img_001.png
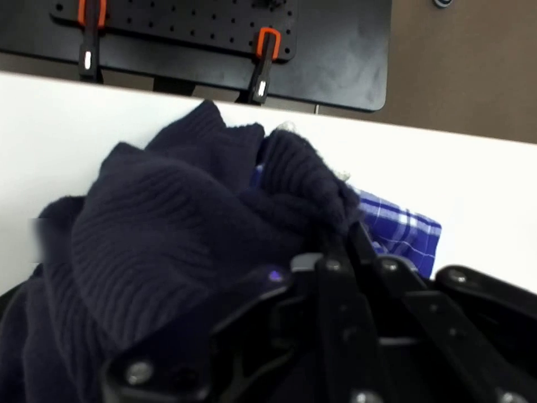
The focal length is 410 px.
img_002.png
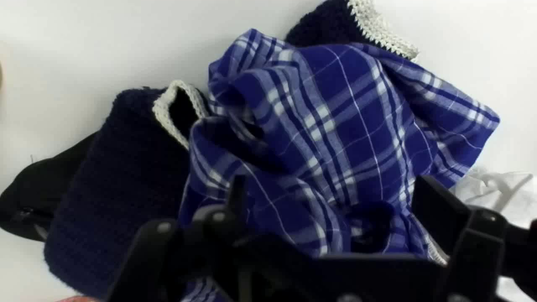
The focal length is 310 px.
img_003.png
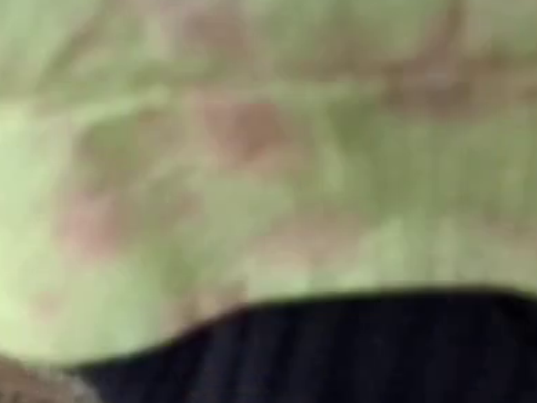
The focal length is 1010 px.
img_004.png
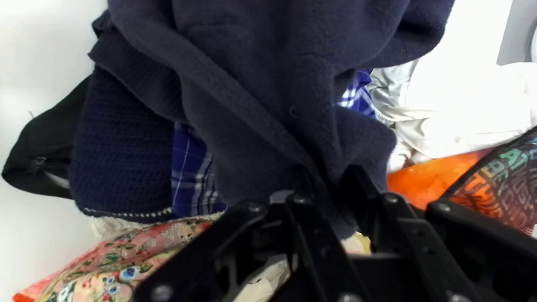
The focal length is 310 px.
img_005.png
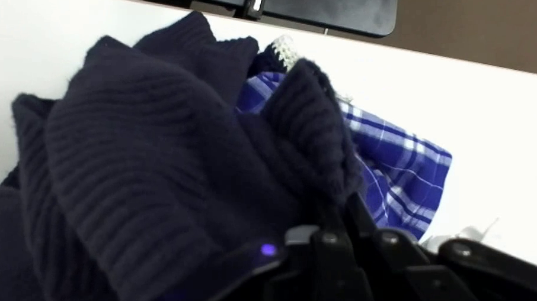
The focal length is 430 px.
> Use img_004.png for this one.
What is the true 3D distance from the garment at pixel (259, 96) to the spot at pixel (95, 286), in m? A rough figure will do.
0.32m.
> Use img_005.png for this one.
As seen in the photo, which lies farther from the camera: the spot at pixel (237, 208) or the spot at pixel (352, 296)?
The spot at pixel (237, 208).
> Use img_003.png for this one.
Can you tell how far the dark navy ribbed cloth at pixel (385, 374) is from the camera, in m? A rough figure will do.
0.13m.
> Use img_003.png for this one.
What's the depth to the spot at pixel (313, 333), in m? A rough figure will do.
0.13m.
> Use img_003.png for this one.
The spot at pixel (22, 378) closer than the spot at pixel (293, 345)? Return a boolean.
False
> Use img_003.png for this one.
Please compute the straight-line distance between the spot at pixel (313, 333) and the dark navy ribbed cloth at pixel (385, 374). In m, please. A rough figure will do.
0.01m.
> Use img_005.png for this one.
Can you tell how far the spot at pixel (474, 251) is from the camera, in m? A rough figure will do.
0.12m.
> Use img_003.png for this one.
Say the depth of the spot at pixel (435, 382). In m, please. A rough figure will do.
0.13m.
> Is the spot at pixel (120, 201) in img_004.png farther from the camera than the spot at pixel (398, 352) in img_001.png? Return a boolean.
True
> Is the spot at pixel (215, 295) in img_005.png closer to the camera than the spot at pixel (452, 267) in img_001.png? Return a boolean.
True
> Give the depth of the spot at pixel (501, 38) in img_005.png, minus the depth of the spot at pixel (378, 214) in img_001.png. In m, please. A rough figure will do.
1.21m.
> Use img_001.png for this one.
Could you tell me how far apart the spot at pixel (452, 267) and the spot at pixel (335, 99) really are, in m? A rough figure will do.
0.49m.
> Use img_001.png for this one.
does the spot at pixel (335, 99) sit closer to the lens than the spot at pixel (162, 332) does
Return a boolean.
False
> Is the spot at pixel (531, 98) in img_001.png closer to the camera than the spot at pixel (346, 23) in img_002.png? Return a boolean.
False
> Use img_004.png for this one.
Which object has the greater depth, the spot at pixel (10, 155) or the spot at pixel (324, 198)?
The spot at pixel (10, 155).
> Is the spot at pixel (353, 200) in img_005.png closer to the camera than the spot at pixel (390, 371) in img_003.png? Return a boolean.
False
